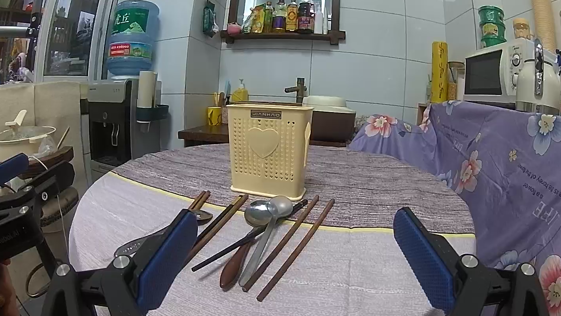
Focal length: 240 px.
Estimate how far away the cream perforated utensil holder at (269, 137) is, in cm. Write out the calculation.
Real span ~ 13.6 cm
Edge pixels: (229, 147), (307, 154)
Span in pixels = sqrt((307 - 229)**2 + (154 - 147)**2) = 78 px
Depth = focal length * real span / span in pixels = 240 * 13.6 / 78 = 41.8 cm
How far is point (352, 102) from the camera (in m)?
1.439
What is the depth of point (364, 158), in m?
0.695
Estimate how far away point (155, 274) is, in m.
0.064
